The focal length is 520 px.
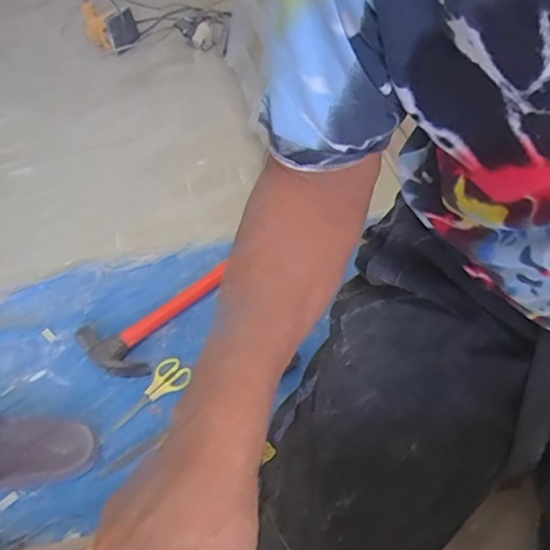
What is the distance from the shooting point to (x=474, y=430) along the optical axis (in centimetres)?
43.5

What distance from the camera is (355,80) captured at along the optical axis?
268 millimetres

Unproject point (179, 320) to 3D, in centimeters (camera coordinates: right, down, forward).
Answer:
(-14.9, 7.0, 81.5)

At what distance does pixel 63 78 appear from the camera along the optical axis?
1379mm

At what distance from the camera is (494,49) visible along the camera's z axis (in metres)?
0.223

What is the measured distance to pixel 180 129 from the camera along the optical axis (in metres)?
1.193

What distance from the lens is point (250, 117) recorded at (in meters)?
1.109

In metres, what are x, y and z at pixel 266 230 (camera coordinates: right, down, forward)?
(-0.006, -0.030, 0.343)

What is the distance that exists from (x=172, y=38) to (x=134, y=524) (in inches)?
57.43

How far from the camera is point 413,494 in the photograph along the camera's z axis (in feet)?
1.427

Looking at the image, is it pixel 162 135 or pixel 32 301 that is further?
pixel 162 135

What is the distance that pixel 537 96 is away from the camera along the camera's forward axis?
229 mm

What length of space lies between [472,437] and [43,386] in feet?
1.914

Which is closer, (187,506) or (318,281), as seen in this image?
(187,506)

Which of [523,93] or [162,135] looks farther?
[162,135]

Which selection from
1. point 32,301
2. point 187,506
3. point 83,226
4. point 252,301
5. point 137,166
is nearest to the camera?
point 187,506

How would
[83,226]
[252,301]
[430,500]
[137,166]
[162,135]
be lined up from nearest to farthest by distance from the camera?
[252,301], [430,500], [83,226], [137,166], [162,135]

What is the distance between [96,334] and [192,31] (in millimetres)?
1013

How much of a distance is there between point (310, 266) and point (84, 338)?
21.49 inches

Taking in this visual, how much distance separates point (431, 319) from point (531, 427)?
12.3 cm

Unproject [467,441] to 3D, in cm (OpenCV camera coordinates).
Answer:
(15.7, 13.5, 43.6)

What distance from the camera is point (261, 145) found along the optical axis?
1083 millimetres

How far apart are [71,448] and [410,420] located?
1.476 feet
